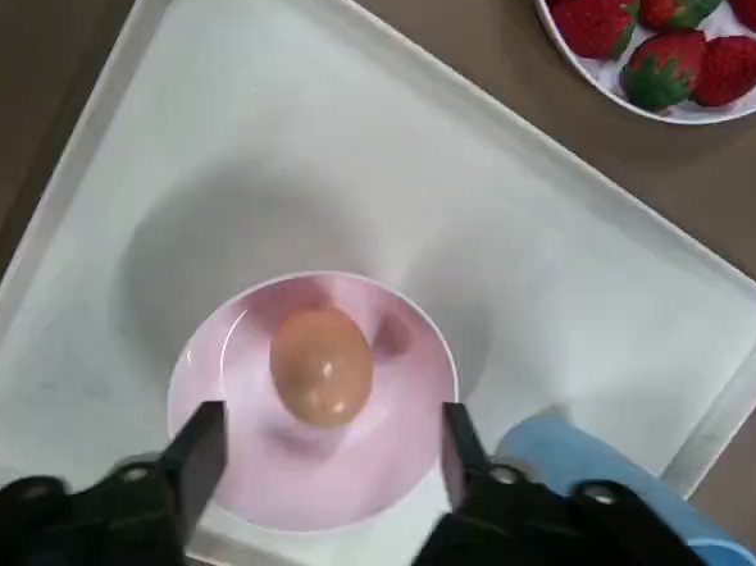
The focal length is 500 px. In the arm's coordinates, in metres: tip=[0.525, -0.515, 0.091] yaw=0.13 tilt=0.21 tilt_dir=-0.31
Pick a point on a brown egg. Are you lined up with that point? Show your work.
Brown egg: pixel (322, 364)
Where the gripper would land: (322, 372)
Offset right in the picture ≈ 0.000 m
Offset up in the picture ≈ 0.002 m
Picture right, in the arm's axes = (cos(yaw), sin(yaw)) = (cos(0.13), sin(0.13)) = (0.992, 0.130)
Picture up, in the arm's axes = (-sin(yaw), cos(yaw)) = (-0.130, 0.992)
Move = offset right * picture right + offset up * picture up = 0.000 * (0.992, 0.130) + 0.002 * (-0.130, 0.992) = (0.000, 0.002) m
Target = tip + move = (0.525, -0.515) + (0.000, 0.002) = (0.525, -0.513) m
Length of the move = sqrt(0.000^2 + 0.002^2) = 0.002 m
Lined up (within 0.02 m)? 0.002 < 0.02, so yes
